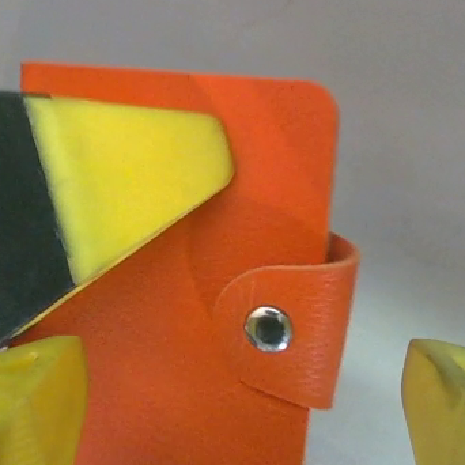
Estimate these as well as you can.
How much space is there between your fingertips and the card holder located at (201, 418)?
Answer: 36 mm
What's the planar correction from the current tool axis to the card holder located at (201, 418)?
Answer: 10 mm left, 32 mm down
